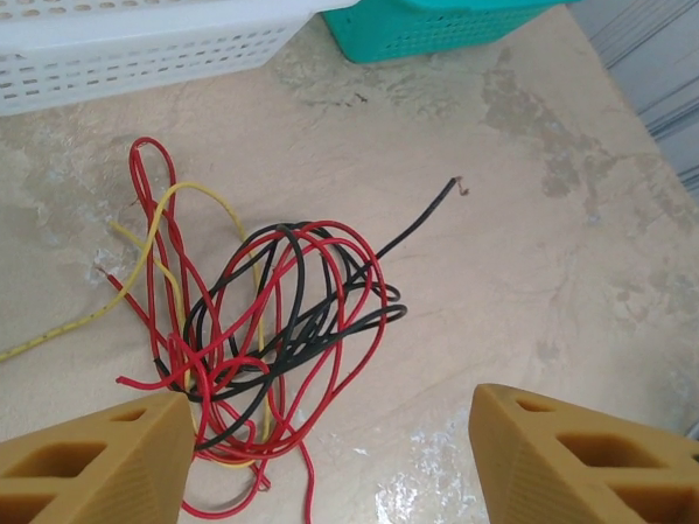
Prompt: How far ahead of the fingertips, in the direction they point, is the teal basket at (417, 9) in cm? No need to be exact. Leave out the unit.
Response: 26

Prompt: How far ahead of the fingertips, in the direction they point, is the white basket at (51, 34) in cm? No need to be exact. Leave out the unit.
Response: 13

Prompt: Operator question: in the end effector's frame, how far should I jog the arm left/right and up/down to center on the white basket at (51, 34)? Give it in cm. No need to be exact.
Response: 11 to the left / 7 up

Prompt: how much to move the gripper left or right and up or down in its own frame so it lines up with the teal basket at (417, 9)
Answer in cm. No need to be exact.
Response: 6 to the right / 8 up

